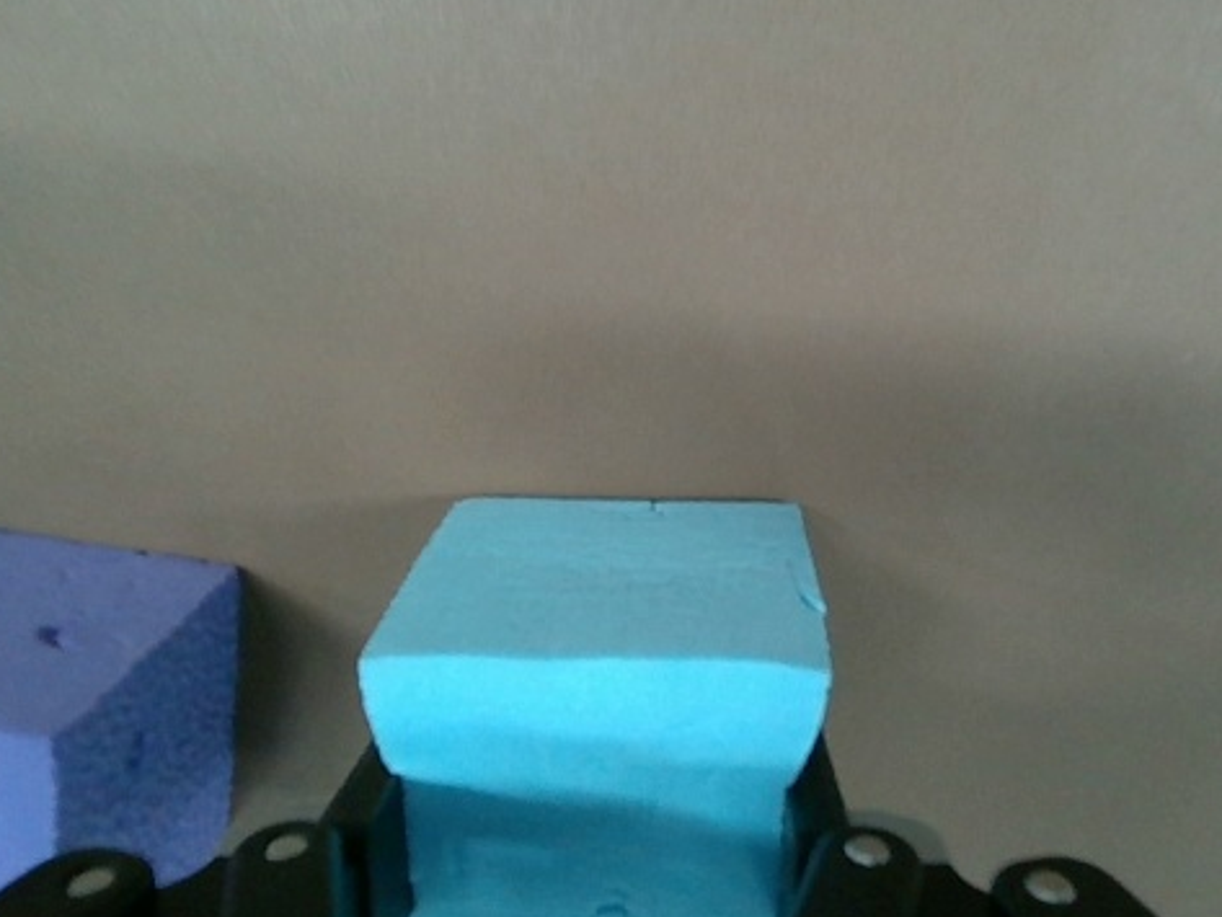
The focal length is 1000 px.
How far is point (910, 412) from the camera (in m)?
0.180
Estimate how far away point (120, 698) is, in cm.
15.3
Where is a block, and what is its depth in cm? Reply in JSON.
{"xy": [598, 675], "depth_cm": 12.8}
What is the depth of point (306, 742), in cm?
19.8
